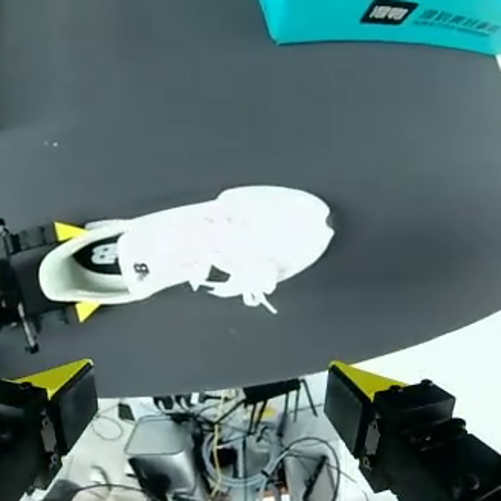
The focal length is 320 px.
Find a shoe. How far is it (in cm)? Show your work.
Pixel: (232, 245)
Opposite edges: (67, 240), (324, 251)
Apparent size = √((324 − 67)² + (251 − 240)²) = 257 px
True size ≈ 25.0 cm
Distance = focal length × true size / apparent size = 320 × 25.0 / 257 = 31.1 cm
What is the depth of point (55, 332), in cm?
39.8
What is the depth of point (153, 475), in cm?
93.1
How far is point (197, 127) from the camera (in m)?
0.35
